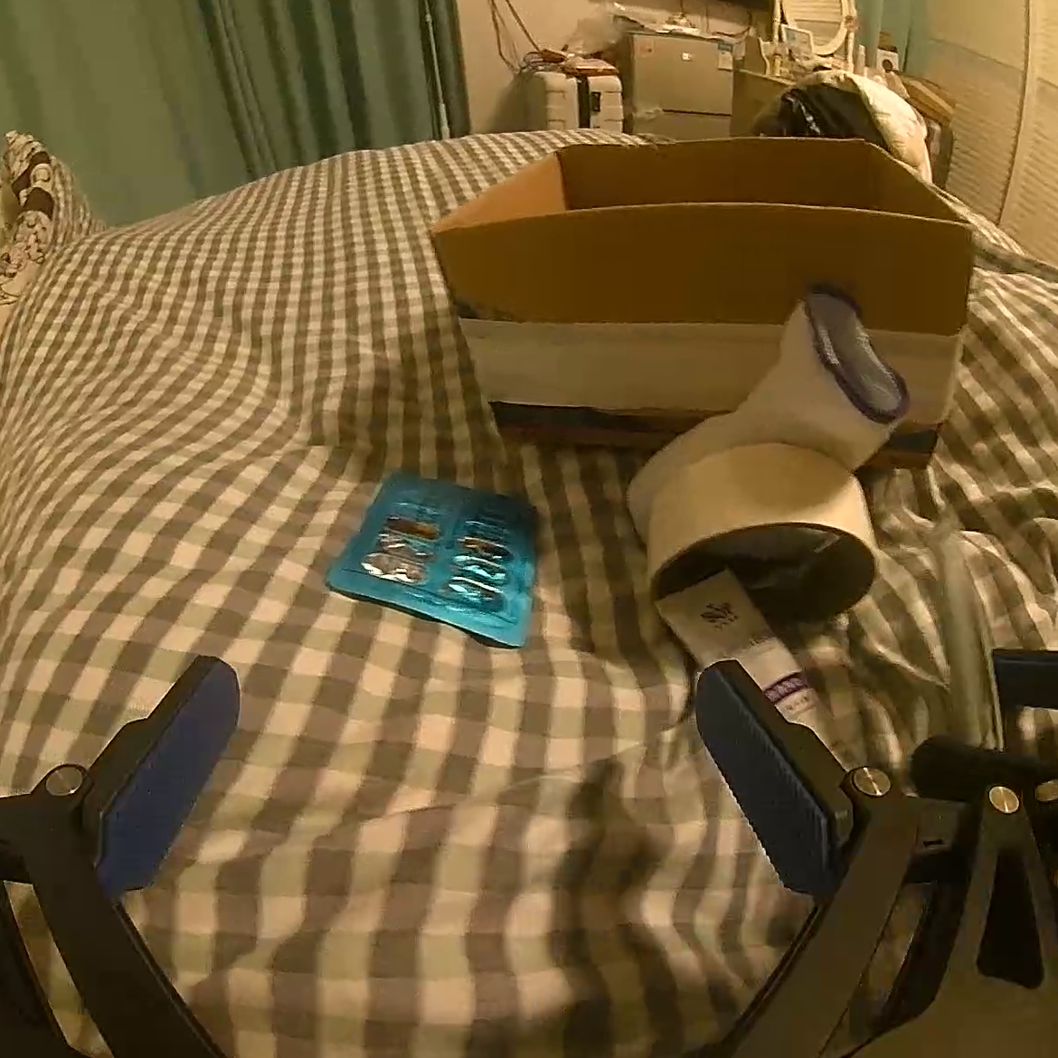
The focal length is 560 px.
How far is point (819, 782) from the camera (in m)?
0.06
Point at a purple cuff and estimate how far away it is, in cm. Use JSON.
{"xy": [883, 396], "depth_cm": 12.6}
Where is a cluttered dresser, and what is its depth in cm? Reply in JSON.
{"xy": [678, 68], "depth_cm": 137.7}
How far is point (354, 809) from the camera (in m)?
0.10
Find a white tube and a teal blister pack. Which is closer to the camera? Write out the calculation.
White tube: at (741, 637), depth ≈ 16.5 cm
Teal blister pack: at (443, 565), depth ≈ 20.0 cm
Compare the depths: 16.5 < 20.0
Answer: white tube
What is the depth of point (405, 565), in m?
0.20
